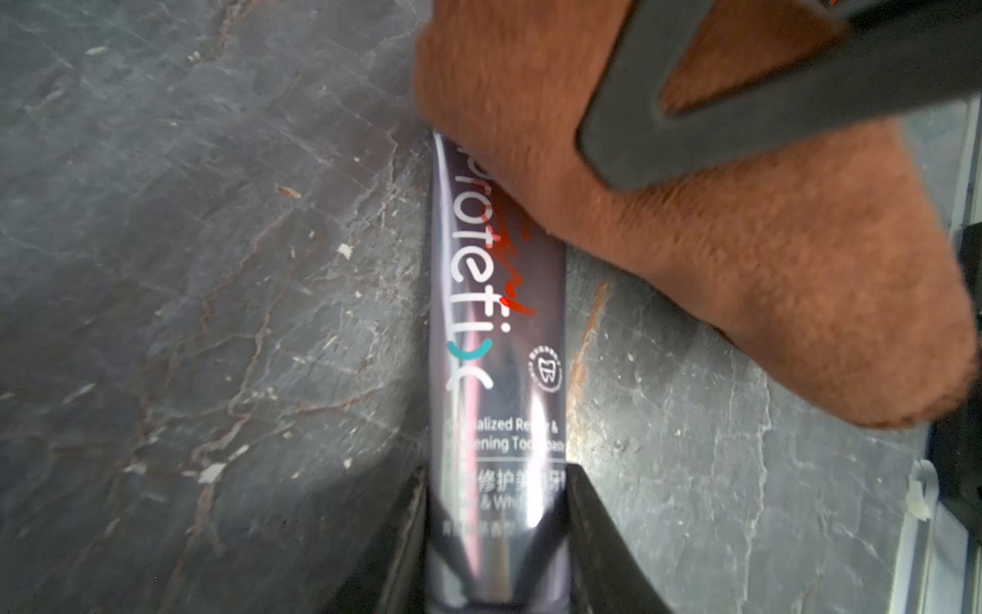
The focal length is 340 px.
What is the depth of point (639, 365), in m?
0.129
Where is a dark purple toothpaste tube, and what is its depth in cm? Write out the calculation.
Position in the image: (496, 346)
Edges: (428, 372), (565, 372)
Span in pixels = 565 - 428 = 137 px
True span ≈ 3.7 cm
Distance = focal length × true span / span in pixels = 340 × 3.7 / 137 = 9.2 cm
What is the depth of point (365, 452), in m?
0.095
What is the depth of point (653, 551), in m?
0.111
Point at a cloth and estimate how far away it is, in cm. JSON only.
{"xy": [691, 265], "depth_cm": 7.8}
